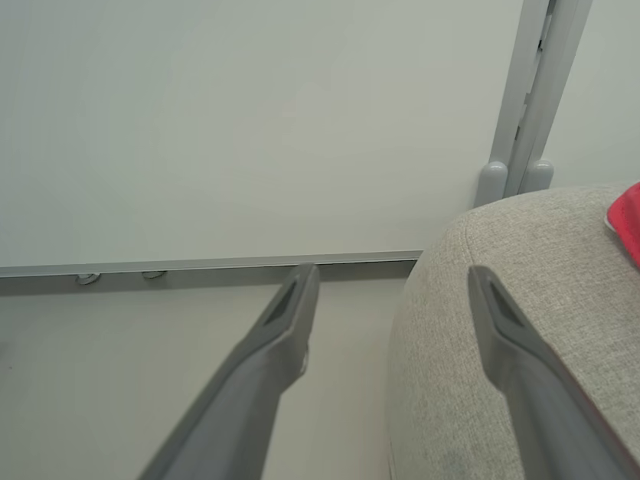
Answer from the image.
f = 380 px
How far does the grey metal post at column 540, row 69 sit from the pale wall panel at column 197, row 108 (inches)? Use a full sentence. -> The grey metal post at column 540, row 69 lies at a distance from the pale wall panel at column 197, row 108 of about 16.8 inches.
depth of the pale wall panel at column 197, row 108
In inches, please. Use a full sentence. -> The photo places the pale wall panel at column 197, row 108 at a depth of 18.8 inches.
Estimate the camera's range to the surface at column 131, row 209. In inches, please. Use a full sentence. -> In this image, the depth of the surface at column 131, row 209 is roughly 22.4 inches.
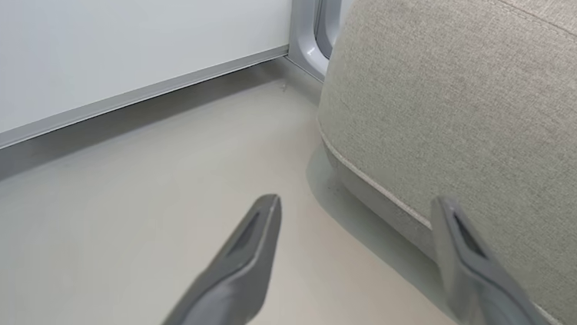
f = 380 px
How far does the surface at column 279, row 324 sit from the surface at column 8, row 54 (inches)? Use a full sentence. -> The surface at column 279, row 324 lies at a distance from the surface at column 8, row 54 of about 15.6 inches.
depth of the surface at column 460, row 119
In inches, please. Use a full sentence. -> The photo places the surface at column 460, row 119 at a depth of 11.7 inches.
Estimate the camera's range to the surface at column 400, row 181. In inches, please. Use a full sentence. -> In this image, the depth of the surface at column 400, row 181 is roughly 14.7 inches.
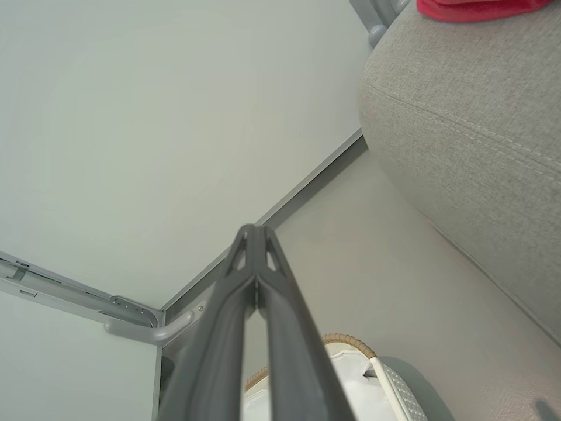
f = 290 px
How far does the surface at column 98, row 318 sit from the seat at column 502, row 129 (inches)? Use a full sentence. -> The surface at column 98, row 318 lies at a distance from the seat at column 502, row 129 of about 34.5 inches.
depth of the surface at column 531, row 238
In inches, please. Use a full sentence. -> The photo places the surface at column 531, row 238 at a depth of 8.0 inches.
Estimate the camera's range to the seat at column 502, row 129. In inches, please. Use a full sentence. -> In this image, the depth of the seat at column 502, row 129 is roughly 8.1 inches.
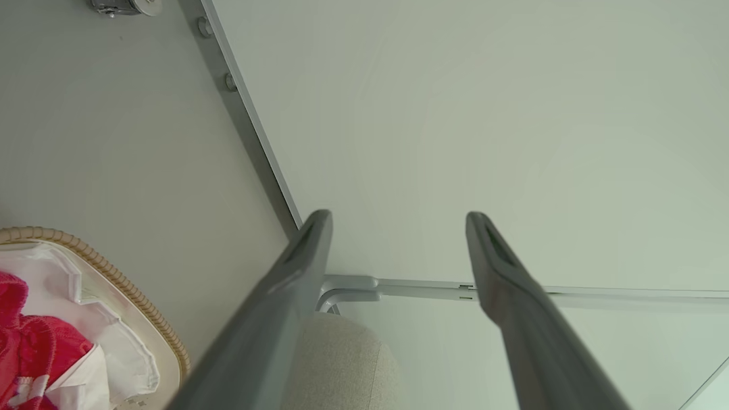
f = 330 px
How far does the surface at column 383, row 383 sit from the surface at column 74, row 402 (inches)? Use a full sentence. -> The surface at column 383, row 383 lies at a distance from the surface at column 74, row 402 of about 17.7 inches.
depth of the surface at column 383, row 383
In inches, please. Use a full sentence. -> The photo places the surface at column 383, row 383 at a depth of 23.8 inches.
Estimate the camera's range to the surface at column 74, row 402. In inches, please. Use a full sentence. -> In this image, the depth of the surface at column 74, row 402 is roughly 12.5 inches.
